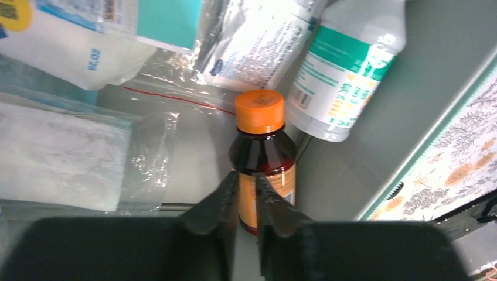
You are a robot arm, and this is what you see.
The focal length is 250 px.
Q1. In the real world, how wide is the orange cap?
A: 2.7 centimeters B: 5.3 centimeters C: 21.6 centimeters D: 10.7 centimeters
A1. A

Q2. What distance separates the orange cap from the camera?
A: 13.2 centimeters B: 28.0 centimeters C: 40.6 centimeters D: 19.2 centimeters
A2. A

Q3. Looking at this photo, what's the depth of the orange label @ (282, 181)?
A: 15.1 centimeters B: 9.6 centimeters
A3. A

